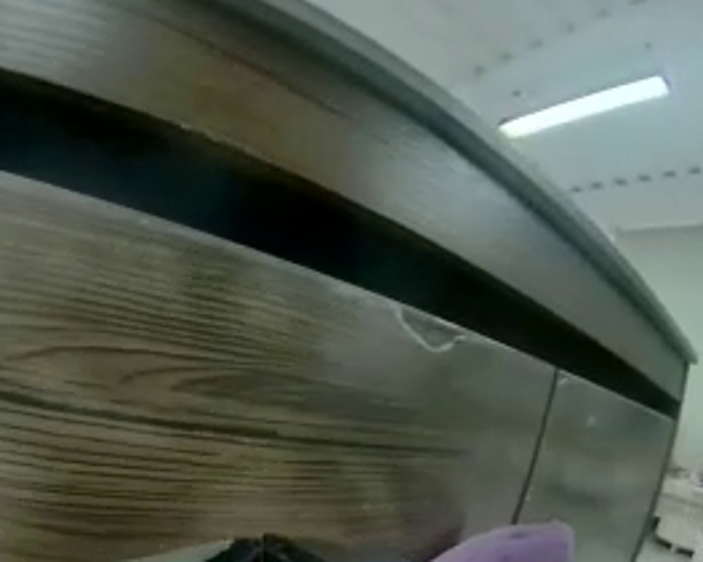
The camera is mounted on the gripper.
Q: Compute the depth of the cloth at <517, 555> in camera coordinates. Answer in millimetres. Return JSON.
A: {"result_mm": 173}
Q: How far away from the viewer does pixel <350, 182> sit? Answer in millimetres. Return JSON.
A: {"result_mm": 144}
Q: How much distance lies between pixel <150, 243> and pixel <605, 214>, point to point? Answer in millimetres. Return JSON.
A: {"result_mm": 4584}
